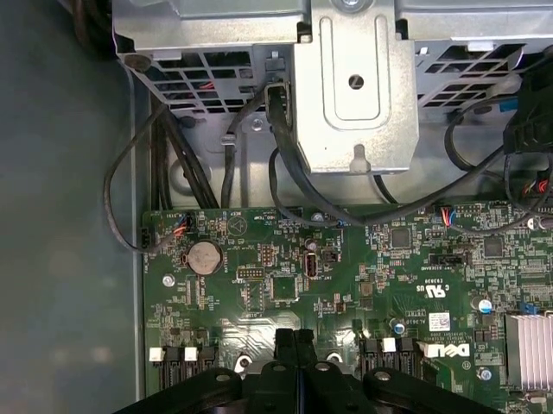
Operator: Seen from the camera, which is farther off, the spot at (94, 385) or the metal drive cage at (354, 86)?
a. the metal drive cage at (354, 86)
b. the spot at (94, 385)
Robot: b
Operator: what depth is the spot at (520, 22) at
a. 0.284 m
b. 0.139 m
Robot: b
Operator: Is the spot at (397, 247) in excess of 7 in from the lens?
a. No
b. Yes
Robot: b
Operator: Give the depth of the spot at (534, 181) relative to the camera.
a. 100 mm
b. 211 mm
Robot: b
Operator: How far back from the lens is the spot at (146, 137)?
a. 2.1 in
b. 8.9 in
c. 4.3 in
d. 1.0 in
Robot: b
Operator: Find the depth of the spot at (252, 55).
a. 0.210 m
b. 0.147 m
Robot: b
